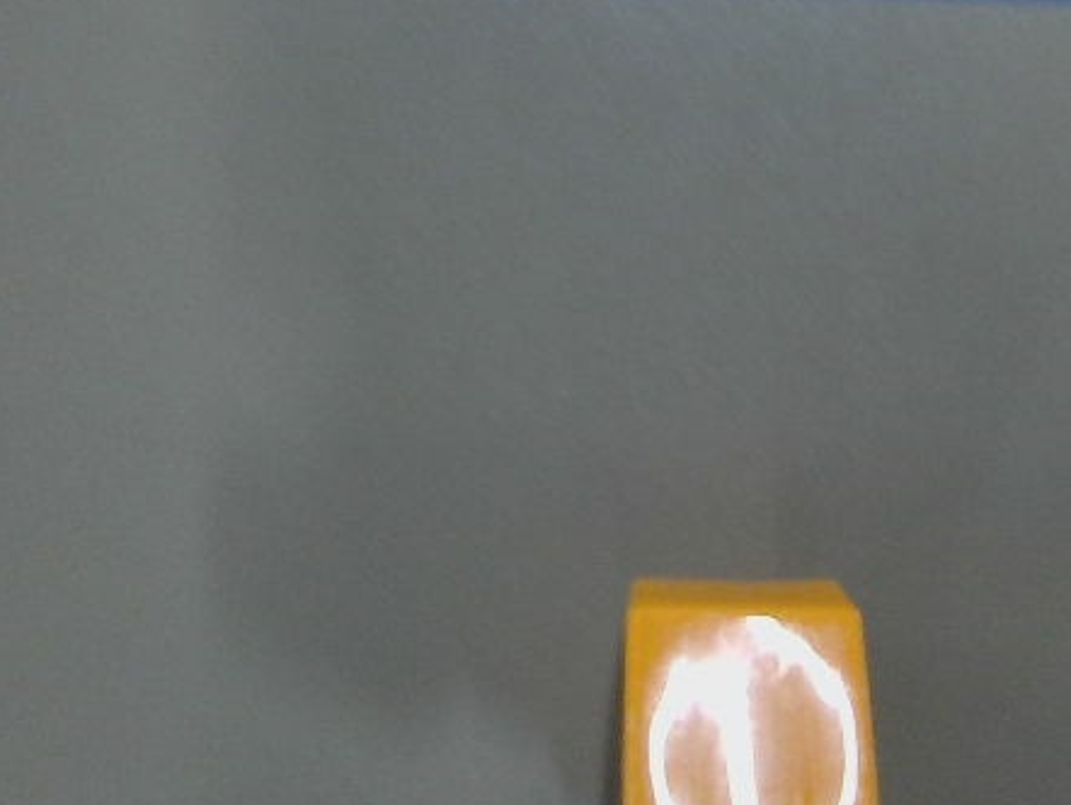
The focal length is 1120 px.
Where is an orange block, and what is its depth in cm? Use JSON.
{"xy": [749, 743], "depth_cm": 14.2}
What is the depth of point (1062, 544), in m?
0.187
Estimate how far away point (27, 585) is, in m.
0.186
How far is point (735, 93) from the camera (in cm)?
19.3
